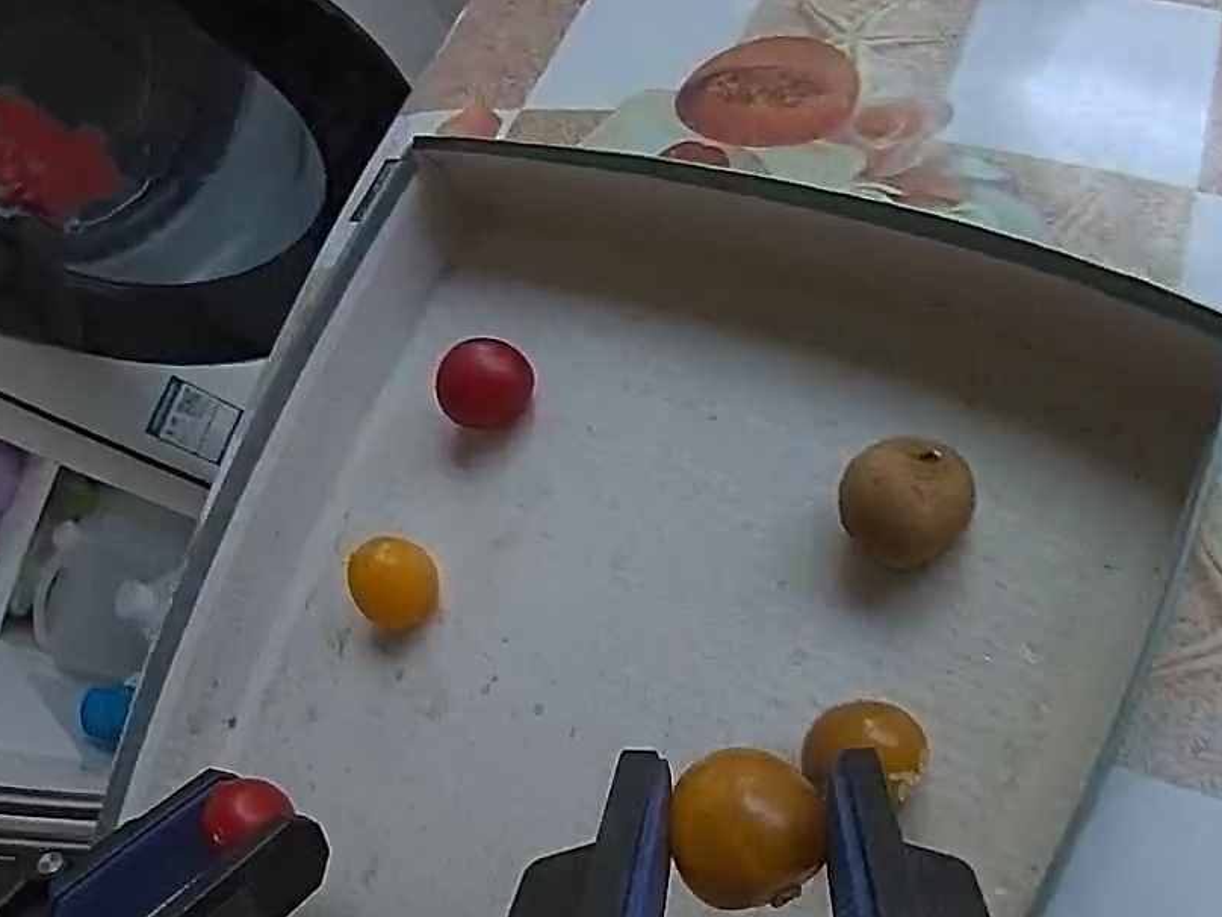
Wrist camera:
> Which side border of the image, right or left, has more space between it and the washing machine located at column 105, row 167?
Right.
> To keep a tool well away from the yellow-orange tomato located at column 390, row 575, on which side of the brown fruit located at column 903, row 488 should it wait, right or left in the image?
Right.
